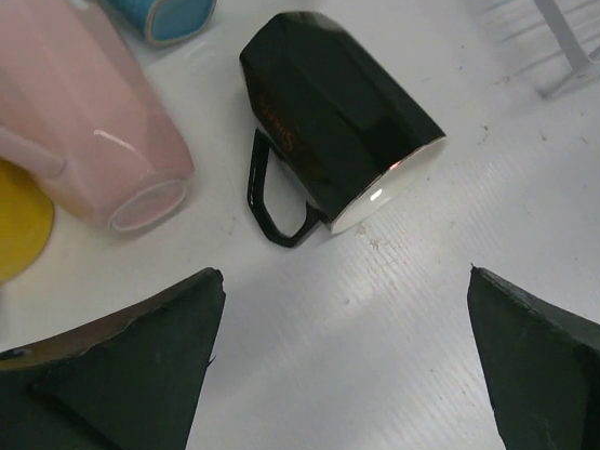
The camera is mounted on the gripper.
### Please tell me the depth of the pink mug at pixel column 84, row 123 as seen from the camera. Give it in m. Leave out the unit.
0.199

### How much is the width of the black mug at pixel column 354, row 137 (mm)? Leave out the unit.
120

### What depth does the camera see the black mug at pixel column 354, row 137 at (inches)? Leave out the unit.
8.1

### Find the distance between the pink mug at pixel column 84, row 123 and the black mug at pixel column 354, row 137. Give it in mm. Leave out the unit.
128

